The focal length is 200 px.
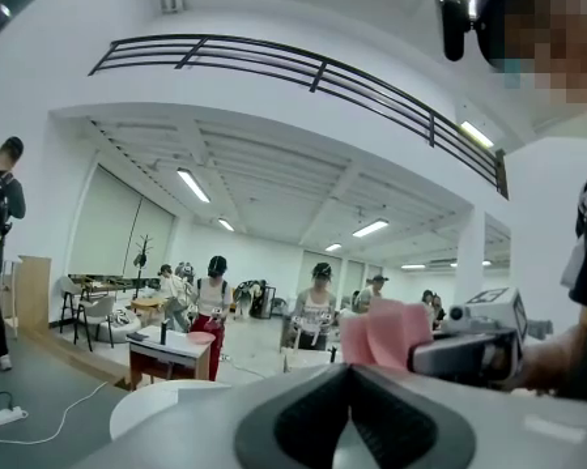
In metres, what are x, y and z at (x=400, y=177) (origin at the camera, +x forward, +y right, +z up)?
(1.859, 1.091, 0.644)

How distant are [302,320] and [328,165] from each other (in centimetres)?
192.6

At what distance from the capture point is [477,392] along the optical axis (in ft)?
0.129

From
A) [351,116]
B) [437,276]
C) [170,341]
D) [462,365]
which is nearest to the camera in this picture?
[462,365]

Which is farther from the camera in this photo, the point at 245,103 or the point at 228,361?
the point at 228,361

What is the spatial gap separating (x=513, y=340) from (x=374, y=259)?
18.763 feet

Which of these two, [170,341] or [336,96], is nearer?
[170,341]

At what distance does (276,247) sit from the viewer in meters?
6.007

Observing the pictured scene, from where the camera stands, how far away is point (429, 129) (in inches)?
82.54

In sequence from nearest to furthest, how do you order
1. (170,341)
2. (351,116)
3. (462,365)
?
(462,365) → (170,341) → (351,116)

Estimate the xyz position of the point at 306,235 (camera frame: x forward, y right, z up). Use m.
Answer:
(5.387, 0.347, -0.030)

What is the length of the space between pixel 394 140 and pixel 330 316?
1.932 metres

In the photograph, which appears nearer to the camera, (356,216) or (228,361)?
(228,361)

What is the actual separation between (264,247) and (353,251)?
103.07 inches

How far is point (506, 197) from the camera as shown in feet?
6.652

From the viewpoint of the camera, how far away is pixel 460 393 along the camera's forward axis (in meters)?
0.043

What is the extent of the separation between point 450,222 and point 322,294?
8.359 feet

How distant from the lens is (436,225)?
116.03 inches

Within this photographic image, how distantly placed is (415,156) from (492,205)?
138.7 centimetres

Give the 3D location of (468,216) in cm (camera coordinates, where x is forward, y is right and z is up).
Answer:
(181.5, 209.0, 30.6)

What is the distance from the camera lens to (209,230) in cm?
597.9

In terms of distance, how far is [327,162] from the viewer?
2.474 m

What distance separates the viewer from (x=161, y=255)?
5.604 m
